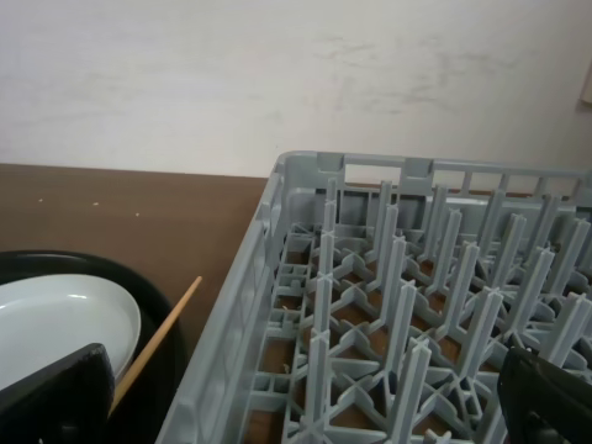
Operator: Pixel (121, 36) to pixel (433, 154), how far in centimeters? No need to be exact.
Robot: about 47 centimeters
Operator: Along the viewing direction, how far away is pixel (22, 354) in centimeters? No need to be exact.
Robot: about 31 centimeters
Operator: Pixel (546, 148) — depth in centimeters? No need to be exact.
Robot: about 57 centimeters
